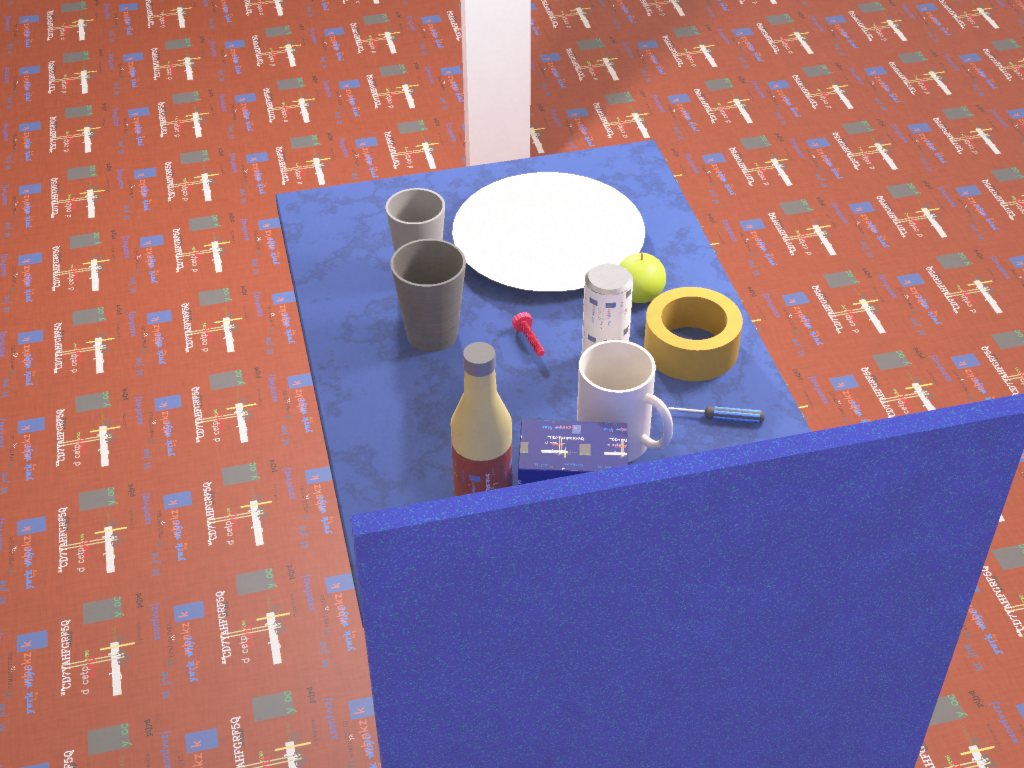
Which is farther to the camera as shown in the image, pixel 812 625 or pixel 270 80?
pixel 270 80

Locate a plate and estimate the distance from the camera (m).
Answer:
(546,230), 1.877 m

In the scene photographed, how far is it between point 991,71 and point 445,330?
7.483ft

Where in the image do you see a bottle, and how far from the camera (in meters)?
(480,427), 1.412 meters

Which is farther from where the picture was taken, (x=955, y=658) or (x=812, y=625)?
(x=955, y=658)

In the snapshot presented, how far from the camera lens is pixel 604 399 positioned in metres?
1.524

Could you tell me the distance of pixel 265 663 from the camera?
2288 mm

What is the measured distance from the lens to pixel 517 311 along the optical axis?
177.0 cm

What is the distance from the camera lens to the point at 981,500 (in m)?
1.226

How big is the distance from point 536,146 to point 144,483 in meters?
1.228

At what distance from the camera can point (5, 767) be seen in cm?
215.7

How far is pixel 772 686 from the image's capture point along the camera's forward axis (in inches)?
53.10

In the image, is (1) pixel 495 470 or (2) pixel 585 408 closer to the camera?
(1) pixel 495 470

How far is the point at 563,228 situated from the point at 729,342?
1.060ft

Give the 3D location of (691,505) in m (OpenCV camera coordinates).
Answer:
(0.139, 0.094, 1.139)

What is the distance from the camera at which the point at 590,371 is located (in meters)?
1.584

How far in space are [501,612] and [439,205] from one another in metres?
0.712

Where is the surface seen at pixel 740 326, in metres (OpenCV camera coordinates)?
(0.261, -0.066, 1.676)

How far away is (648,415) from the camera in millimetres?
1565
